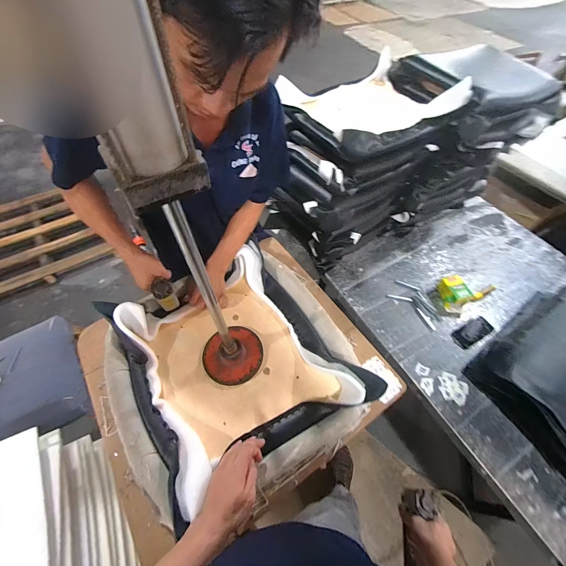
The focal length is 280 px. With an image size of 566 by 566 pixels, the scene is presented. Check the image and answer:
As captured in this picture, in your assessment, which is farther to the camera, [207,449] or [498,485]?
[498,485]

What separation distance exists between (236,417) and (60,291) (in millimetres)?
2165

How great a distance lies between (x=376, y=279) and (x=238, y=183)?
81.9cm

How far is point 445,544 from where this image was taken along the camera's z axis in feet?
1.661

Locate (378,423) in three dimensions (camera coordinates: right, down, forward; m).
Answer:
(0.532, 0.780, 1.541)

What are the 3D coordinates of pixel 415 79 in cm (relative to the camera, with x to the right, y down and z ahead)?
(51.8, -79.5, 108.4)

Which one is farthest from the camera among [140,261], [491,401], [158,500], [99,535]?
[491,401]

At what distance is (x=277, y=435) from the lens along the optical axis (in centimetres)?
60.4

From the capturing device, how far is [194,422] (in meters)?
0.606

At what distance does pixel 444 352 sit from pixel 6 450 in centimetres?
134.0

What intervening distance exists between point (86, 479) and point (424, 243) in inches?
63.20

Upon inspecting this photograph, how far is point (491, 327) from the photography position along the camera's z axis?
1113 millimetres

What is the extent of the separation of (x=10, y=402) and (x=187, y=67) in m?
1.279

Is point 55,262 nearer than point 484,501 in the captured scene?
No

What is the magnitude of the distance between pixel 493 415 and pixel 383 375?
54.0 cm

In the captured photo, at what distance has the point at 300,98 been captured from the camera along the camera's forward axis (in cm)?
102.8

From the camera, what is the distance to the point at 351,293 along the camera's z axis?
3.974 feet

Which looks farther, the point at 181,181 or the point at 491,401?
the point at 491,401

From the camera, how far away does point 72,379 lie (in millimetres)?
1038

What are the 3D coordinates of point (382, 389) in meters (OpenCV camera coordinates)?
(0.207, 0.220, 0.575)

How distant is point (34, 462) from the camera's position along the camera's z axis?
0.681m

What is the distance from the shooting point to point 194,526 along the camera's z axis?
448 millimetres

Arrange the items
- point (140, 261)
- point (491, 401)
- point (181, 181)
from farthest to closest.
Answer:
1. point (491, 401)
2. point (140, 261)
3. point (181, 181)
